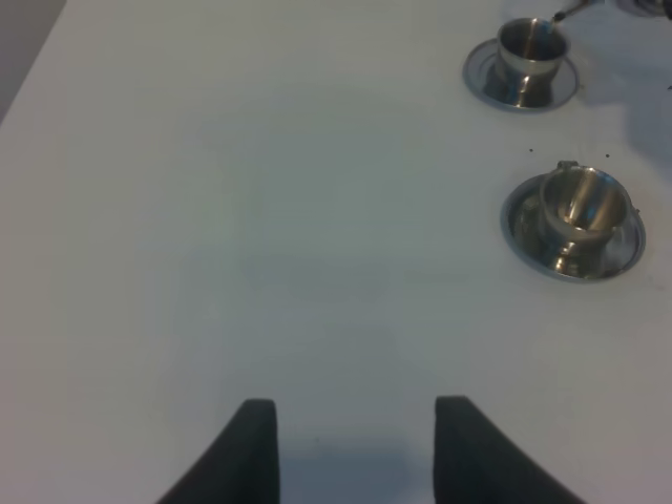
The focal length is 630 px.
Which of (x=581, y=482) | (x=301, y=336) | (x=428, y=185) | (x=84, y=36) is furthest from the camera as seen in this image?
(x=84, y=36)

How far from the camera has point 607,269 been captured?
1.154 feet

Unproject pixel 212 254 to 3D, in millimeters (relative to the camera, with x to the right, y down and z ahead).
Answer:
(-73, -1, 359)

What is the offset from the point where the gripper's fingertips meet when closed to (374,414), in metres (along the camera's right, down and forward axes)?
(0.012, 0.046, 0.184)

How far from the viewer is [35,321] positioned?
0.33m

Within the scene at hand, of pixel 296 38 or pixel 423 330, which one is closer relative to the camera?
pixel 423 330

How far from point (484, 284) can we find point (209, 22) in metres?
0.29

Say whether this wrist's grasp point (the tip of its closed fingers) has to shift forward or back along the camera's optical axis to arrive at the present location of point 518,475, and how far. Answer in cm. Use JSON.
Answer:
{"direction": "back", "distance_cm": 3.5}

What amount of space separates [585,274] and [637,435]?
0.09m

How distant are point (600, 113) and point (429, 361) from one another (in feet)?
0.74

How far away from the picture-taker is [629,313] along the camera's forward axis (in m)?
0.34

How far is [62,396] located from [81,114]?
199 mm

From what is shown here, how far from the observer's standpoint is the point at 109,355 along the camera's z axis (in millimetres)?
322

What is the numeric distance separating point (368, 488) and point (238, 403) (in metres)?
0.07

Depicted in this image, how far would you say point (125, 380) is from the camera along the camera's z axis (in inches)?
12.38

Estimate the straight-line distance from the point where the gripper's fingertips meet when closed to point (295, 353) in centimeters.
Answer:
20.4

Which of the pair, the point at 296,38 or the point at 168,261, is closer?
the point at 168,261

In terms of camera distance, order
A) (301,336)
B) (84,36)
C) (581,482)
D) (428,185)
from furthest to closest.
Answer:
1. (84,36)
2. (428,185)
3. (301,336)
4. (581,482)

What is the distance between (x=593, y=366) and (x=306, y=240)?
167 mm

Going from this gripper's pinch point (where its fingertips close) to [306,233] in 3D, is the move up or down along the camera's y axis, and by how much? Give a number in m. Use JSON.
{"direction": "up", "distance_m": 0.043}

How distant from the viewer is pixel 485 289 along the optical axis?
0.35 m

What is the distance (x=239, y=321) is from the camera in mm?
335

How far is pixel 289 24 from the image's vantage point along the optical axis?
1.583 feet

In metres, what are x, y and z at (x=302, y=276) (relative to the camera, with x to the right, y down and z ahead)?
(-0.021, 0.012, 0.352)

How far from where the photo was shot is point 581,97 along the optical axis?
44.4 cm

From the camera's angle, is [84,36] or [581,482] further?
[84,36]

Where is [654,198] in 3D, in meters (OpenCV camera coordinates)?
(0.190, -0.035, 0.391)
